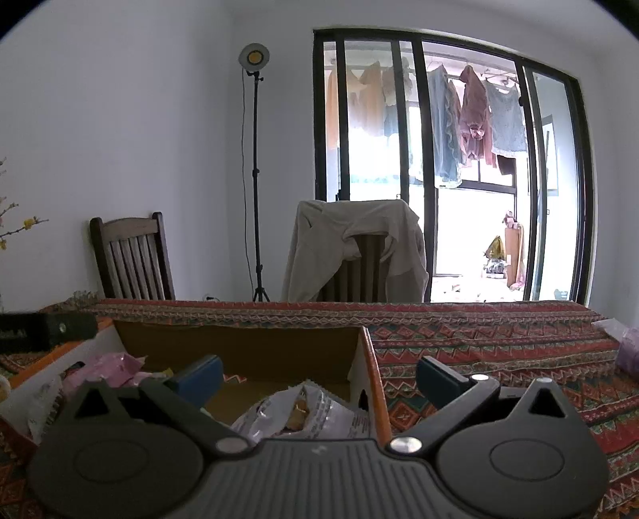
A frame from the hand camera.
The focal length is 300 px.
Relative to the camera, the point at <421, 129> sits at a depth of 1.71 m.
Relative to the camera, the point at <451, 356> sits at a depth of 0.37 m.
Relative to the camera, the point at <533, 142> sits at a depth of 1.60 m.
